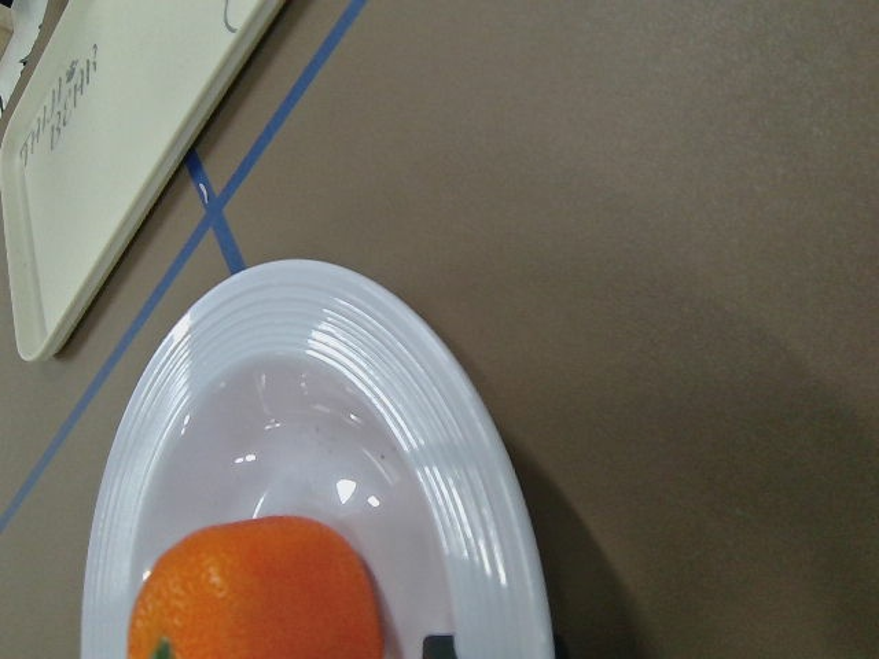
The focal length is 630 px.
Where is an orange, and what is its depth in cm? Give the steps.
Pixel: (267, 586)
Opposite edges: (142, 587), (371, 587)
Span in pixels = 371 - 142 = 229 px
Real span ≈ 6.1 cm
Depth = focal length · real span / span in pixels = 630 · 6.1 / 229 = 16.8 cm
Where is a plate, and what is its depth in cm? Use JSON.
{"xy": [300, 394], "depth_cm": 20.3}
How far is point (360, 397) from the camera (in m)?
0.180
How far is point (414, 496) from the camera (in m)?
0.179
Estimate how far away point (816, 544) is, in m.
0.134
